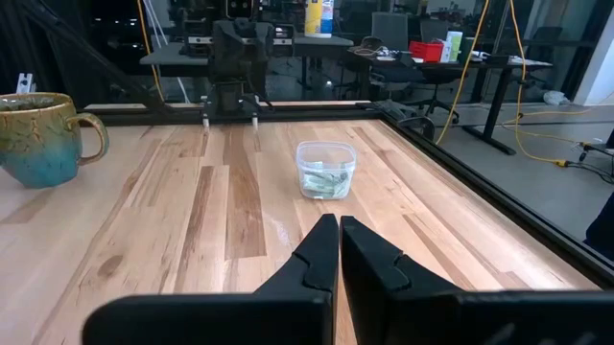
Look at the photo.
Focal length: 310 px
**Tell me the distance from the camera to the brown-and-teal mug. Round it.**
approx. 0.4 meters

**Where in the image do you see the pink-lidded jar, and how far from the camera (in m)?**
not in this picture

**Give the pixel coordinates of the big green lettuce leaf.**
can't see any big green lettuce leaf

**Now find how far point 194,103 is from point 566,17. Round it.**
approx. 4.6 meters

